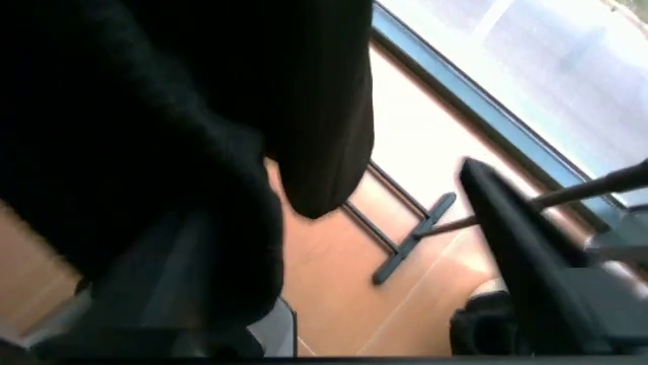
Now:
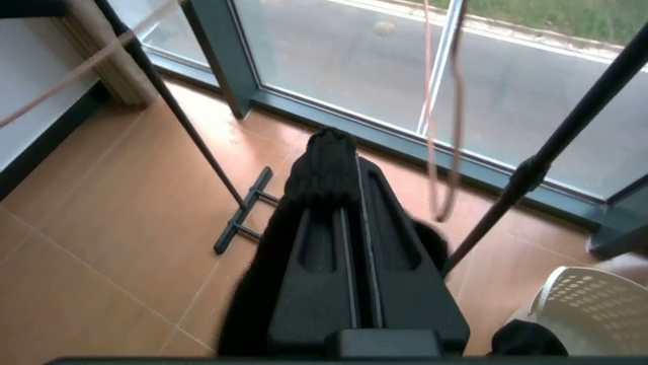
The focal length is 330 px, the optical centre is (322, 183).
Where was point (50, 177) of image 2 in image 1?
out of view
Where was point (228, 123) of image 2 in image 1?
out of view
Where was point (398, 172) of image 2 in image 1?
[432, 108]
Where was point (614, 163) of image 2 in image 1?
out of view
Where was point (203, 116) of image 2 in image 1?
out of view
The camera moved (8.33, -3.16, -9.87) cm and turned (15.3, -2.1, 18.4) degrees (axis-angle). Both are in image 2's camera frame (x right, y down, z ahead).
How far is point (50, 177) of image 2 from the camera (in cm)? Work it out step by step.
In image 1: out of view, so can't triangulate
Depth by eye ≈ 144.7 cm
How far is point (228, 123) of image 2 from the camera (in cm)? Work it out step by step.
In image 1: out of view, so can't triangulate
Depth by eye ≈ 149.8 cm
